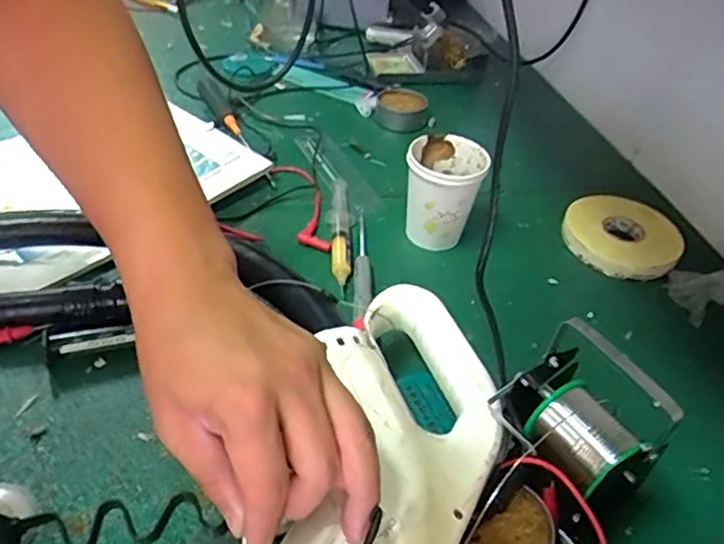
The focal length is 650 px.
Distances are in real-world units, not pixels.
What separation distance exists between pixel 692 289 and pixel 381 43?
669mm

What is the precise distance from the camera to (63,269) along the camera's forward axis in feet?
1.793

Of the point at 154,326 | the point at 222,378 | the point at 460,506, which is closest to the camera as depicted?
the point at 222,378

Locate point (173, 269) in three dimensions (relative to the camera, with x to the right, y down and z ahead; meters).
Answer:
(-0.092, -0.001, 0.316)

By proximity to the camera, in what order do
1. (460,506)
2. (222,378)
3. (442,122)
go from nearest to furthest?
1. (222,378)
2. (460,506)
3. (442,122)

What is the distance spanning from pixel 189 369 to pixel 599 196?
22.19 inches

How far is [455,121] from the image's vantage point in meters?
0.868

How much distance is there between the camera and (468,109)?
2.864ft

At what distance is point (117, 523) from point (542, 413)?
0.882 ft

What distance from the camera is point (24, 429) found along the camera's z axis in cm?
43.2

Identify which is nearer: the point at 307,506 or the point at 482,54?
the point at 307,506

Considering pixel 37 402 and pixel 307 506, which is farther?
pixel 37 402

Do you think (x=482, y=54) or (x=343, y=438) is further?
(x=482, y=54)

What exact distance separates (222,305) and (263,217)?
357 millimetres

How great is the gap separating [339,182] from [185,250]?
366 mm

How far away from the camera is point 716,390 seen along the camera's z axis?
0.536 metres

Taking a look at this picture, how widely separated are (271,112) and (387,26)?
1.149 feet

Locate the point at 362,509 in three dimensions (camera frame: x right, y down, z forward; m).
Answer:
(0.000, 0.109, 0.296)

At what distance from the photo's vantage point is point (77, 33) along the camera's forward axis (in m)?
0.335

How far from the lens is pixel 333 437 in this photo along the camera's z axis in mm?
295

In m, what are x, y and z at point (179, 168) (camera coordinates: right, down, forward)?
(-0.099, -0.056, 0.352)

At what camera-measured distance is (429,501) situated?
332mm

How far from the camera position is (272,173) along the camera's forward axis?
691mm
